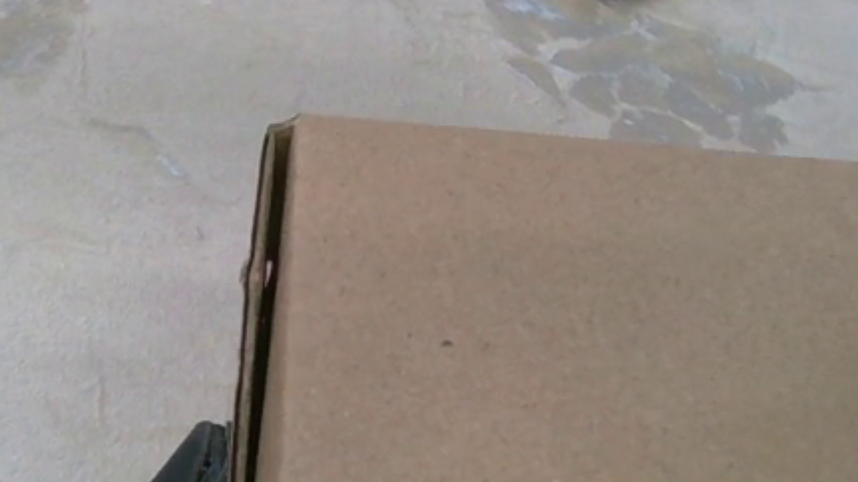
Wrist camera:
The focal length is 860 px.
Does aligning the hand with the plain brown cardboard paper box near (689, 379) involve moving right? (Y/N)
Y

